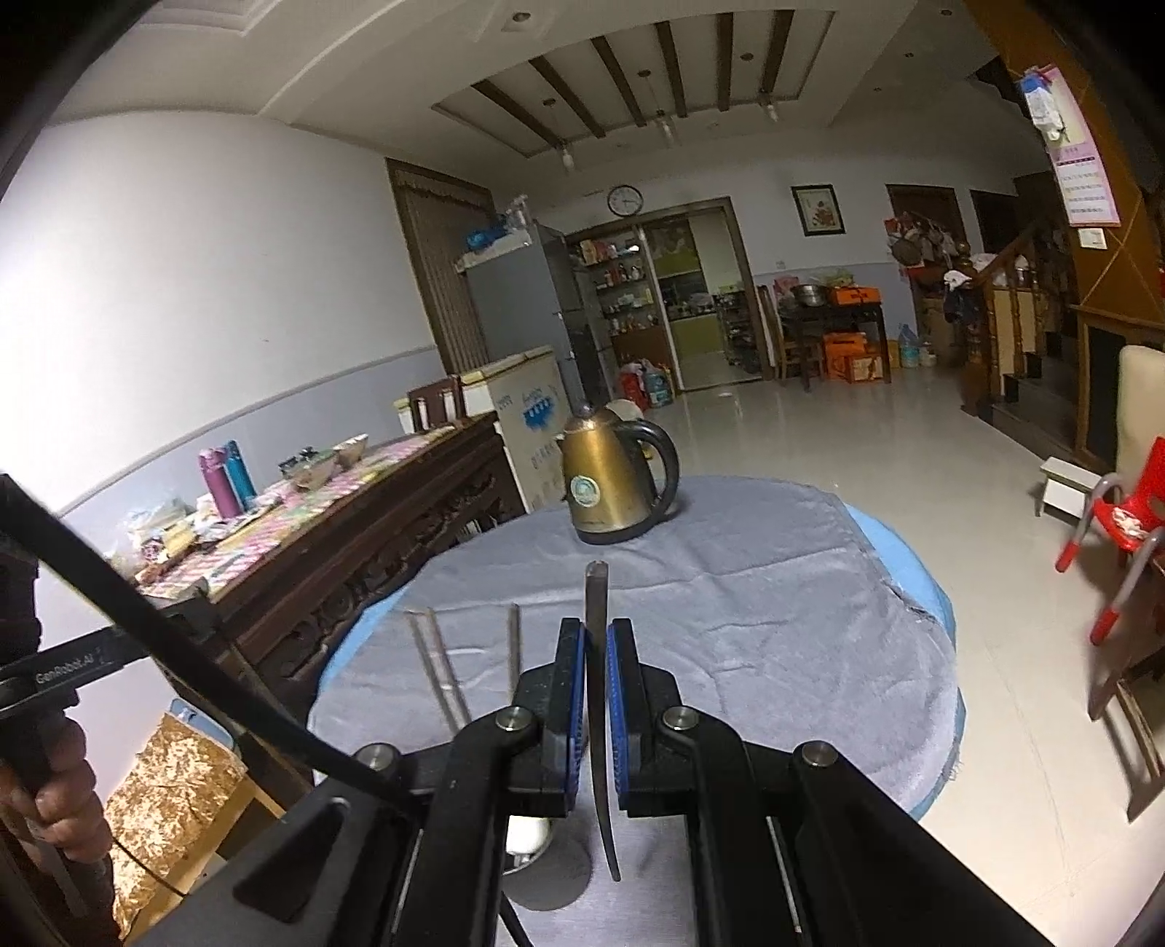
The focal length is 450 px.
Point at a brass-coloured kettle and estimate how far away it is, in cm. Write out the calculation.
Pixel: (617, 501)
Endpoints: (615, 413), (628, 538)
Size in the image = sqrt((628 - 615)^2 + (538 - 413)^2) = 126 px
Actual size ≈ 20.6 cm
Depth = focal length * actual size / size in the image = 450 * 20.6 / 126 = 73.6 cm
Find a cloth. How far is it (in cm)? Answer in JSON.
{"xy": [762, 596], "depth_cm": 51.6}
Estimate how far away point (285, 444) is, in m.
1.52
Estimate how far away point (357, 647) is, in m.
0.63
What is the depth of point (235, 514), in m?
0.85
